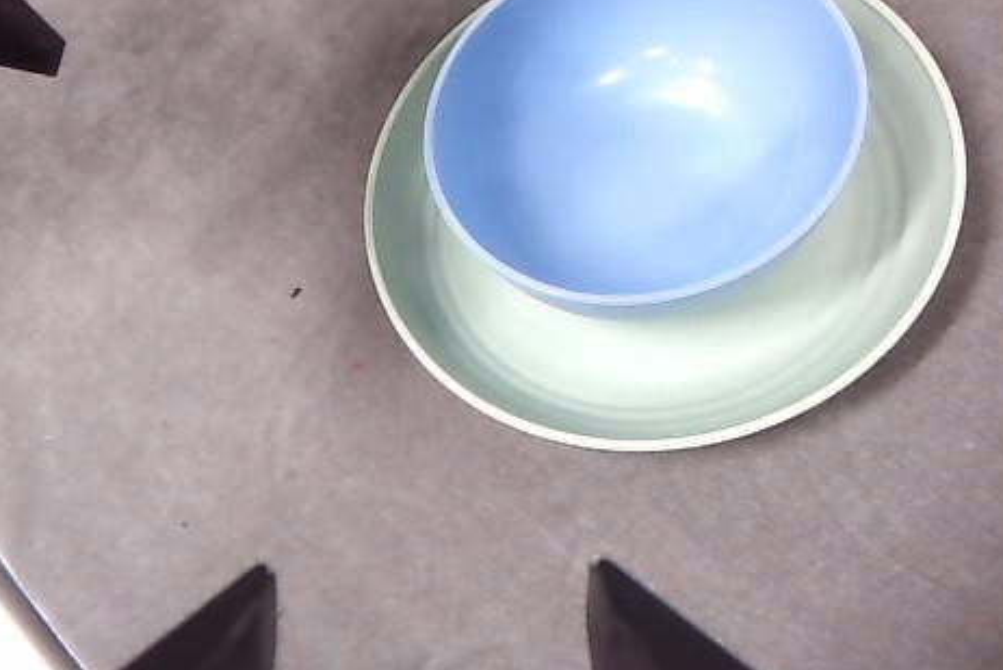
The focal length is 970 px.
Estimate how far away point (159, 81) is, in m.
0.447
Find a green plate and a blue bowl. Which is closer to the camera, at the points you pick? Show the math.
Green plate: pixel (709, 369), depth ≈ 32.5 cm
Blue bowl: pixel (648, 116), depth ≈ 36.1 cm
Depths: 32.5 < 36.1
Answer: green plate
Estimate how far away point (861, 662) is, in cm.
28.6
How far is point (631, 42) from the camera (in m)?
0.354
